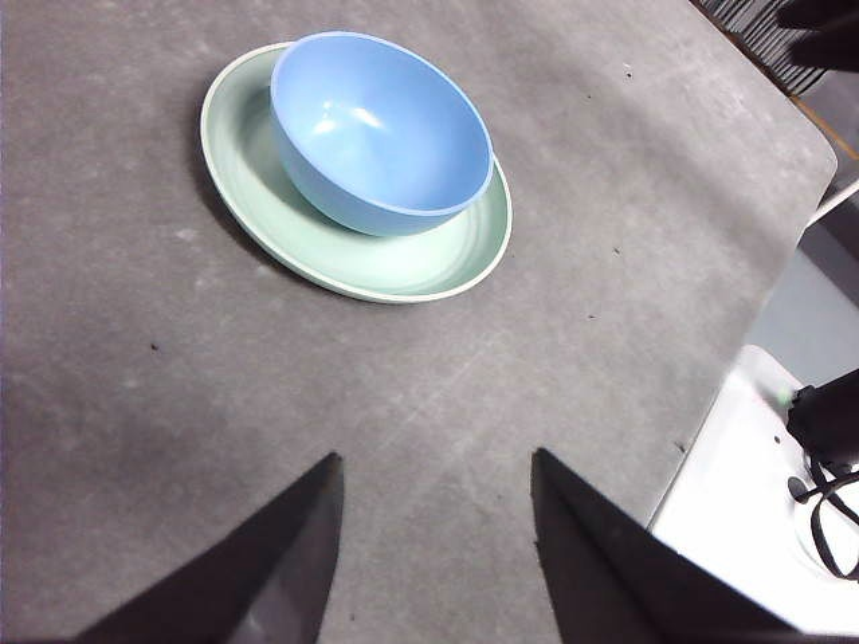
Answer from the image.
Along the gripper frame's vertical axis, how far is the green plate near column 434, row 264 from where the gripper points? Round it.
down: 3cm
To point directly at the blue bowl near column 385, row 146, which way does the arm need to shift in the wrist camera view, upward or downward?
up
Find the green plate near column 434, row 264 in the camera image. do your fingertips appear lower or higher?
lower
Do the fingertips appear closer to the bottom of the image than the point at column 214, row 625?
no
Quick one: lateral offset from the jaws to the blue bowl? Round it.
left: 4cm
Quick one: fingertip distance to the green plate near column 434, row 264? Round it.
about 28cm
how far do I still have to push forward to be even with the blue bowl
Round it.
about 33cm
